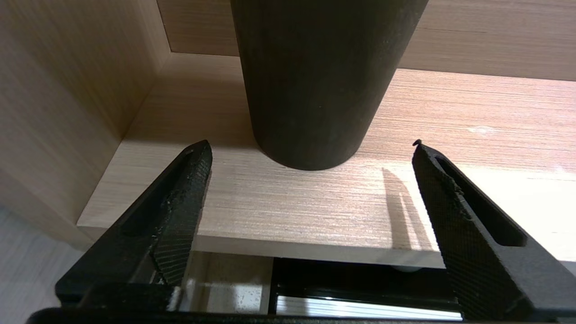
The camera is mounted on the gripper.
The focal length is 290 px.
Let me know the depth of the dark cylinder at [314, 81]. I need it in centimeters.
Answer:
10.4 centimeters.
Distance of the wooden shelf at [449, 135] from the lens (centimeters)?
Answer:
18.0 centimeters.
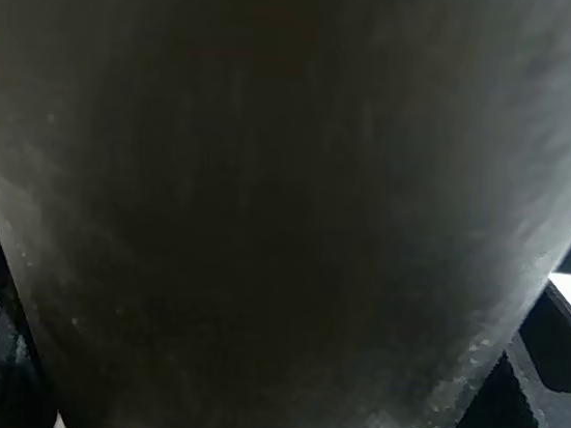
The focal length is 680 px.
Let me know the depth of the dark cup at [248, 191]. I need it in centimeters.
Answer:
5.3 centimeters.
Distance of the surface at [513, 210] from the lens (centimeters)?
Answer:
5.9 centimeters.
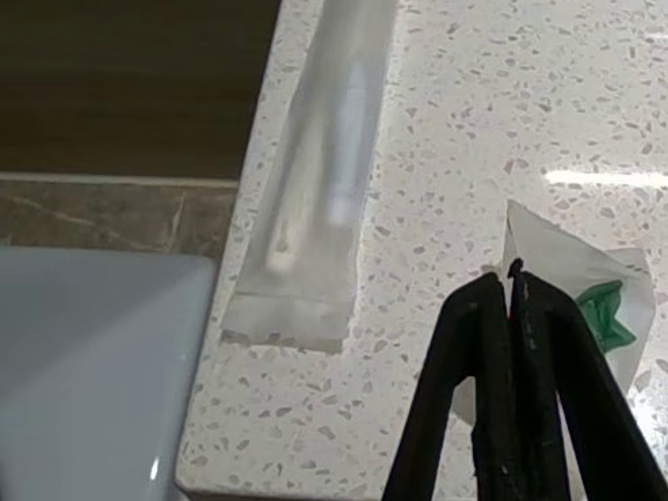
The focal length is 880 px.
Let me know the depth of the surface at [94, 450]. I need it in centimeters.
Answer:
52.5 centimeters.
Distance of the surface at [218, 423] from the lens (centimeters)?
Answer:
28.4 centimeters.
